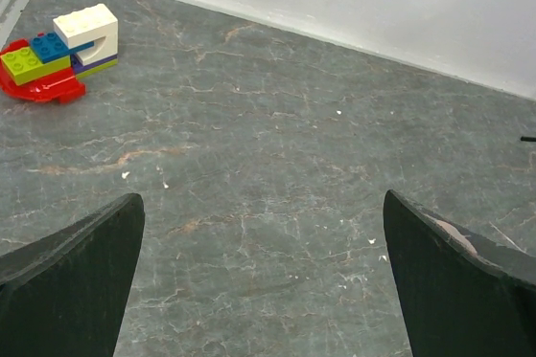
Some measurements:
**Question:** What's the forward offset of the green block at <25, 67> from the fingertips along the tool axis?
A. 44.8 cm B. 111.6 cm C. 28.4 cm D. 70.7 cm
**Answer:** C.

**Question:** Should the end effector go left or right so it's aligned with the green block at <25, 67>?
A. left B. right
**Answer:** A.

